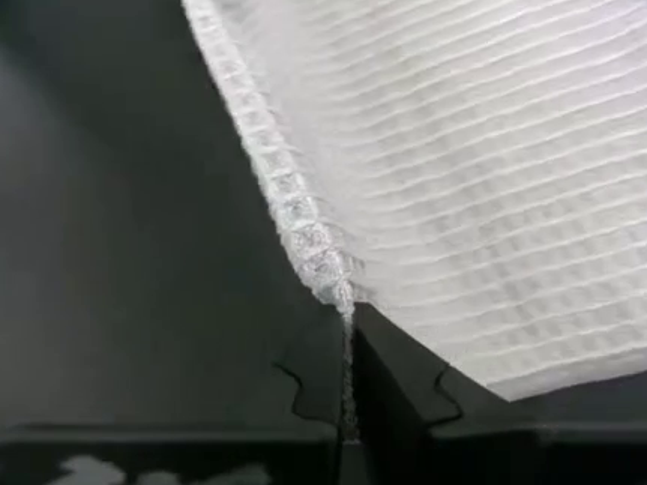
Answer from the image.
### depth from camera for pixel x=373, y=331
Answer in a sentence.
The estimated depth of pixel x=373, y=331 from the camera is 9cm.

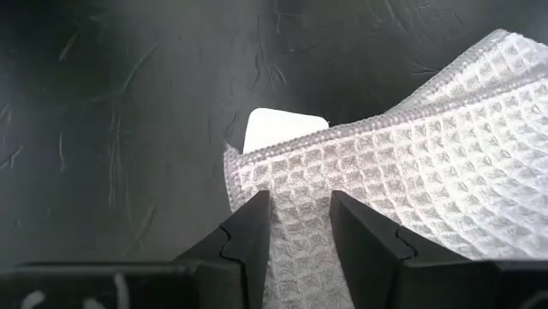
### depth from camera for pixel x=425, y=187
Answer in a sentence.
The estimated depth of pixel x=425, y=187 from the camera is 12cm.

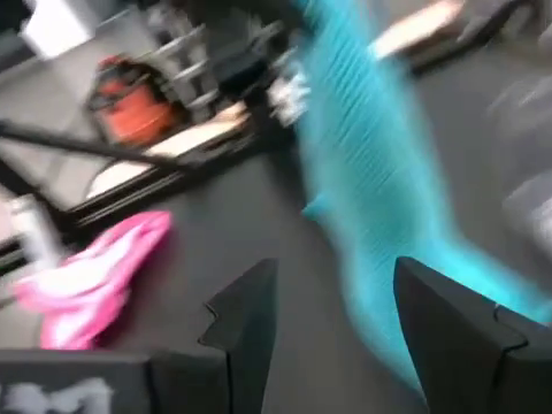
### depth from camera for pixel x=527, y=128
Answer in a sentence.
The estimated depth of pixel x=527, y=128 from the camera is 39cm.

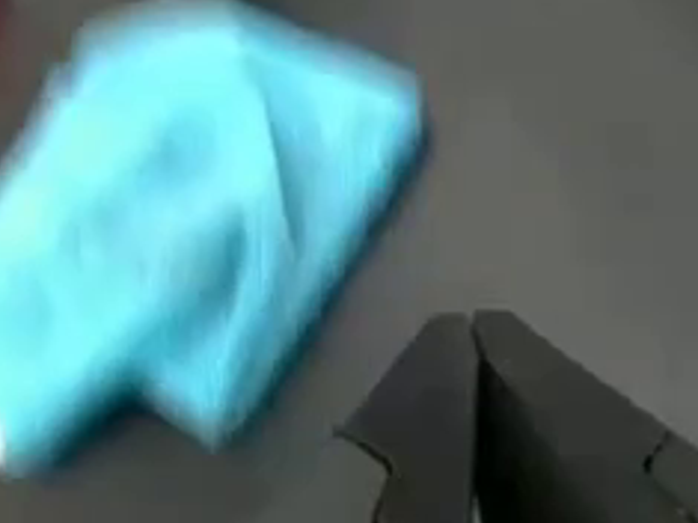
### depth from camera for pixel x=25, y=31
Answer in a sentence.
The estimated depth of pixel x=25, y=31 from the camera is 44cm.

